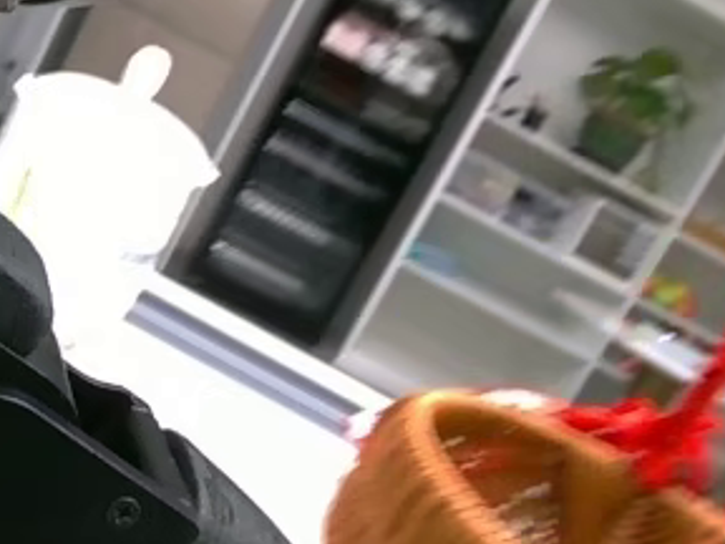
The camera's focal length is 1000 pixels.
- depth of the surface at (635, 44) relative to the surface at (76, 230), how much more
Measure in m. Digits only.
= 3.26
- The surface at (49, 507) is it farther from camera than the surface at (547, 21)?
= No.
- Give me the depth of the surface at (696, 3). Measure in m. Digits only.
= 3.64
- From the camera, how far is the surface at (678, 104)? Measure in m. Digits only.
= 3.76
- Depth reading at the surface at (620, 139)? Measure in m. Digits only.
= 3.74
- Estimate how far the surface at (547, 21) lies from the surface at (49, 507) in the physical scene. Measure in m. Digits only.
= 3.72
